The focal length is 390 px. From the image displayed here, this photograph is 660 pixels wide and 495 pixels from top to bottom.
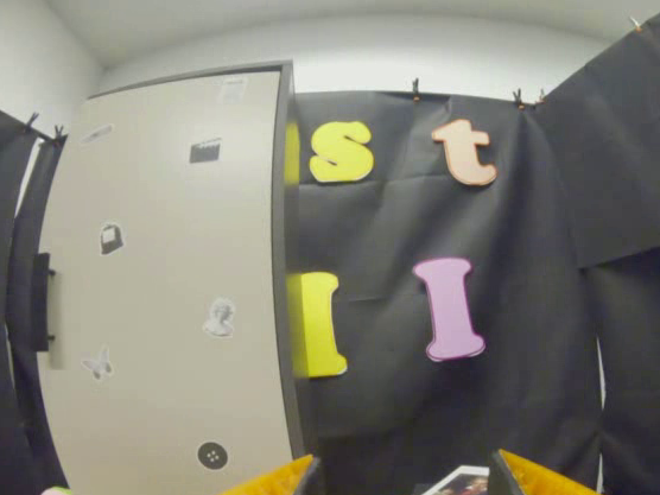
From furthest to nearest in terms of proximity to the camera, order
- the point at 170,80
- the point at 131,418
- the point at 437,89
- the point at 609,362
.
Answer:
1. the point at 437,89
2. the point at 609,362
3. the point at 170,80
4. the point at 131,418

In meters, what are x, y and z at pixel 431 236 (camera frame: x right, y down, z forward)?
(0.260, -0.035, 0.956)

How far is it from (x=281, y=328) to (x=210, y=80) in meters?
0.437

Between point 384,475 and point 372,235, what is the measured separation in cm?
69.9

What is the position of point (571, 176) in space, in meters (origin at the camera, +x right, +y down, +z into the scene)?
(0.677, -0.267, 0.923)

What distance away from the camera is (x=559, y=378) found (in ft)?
2.659

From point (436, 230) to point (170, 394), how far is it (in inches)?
30.87

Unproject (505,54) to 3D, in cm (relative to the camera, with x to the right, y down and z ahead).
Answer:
(60.0, -87.7, 116.2)

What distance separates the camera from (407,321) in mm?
881

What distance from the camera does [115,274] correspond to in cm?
40.0

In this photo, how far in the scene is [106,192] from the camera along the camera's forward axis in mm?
429

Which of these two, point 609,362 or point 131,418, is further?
point 609,362

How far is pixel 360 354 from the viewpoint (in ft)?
2.826

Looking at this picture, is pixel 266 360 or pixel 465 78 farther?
pixel 465 78

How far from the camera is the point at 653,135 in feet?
2.122

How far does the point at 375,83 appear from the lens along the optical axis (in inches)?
44.48

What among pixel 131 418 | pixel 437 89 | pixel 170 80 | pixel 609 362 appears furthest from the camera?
pixel 437 89

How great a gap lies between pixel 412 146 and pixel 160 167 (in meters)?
0.761

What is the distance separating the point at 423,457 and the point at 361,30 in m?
1.612

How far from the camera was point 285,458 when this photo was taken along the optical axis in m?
0.363

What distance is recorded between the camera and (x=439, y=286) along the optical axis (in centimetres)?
90.4

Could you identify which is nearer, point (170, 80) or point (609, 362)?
point (170, 80)

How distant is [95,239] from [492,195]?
935 mm
